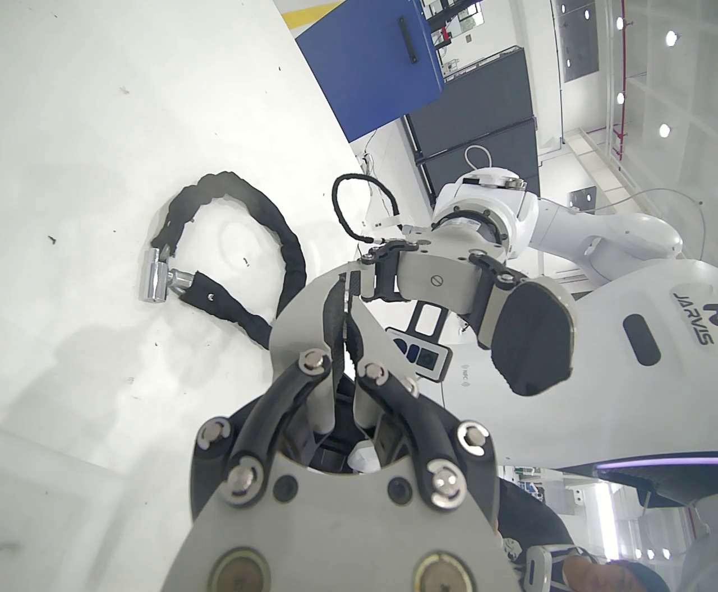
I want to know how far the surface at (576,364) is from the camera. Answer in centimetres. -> 34.4 centimetres
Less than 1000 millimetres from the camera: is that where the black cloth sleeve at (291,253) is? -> yes
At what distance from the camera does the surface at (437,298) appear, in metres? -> 0.196 metres
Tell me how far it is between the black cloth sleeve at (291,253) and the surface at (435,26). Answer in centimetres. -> 293.5 centimetres
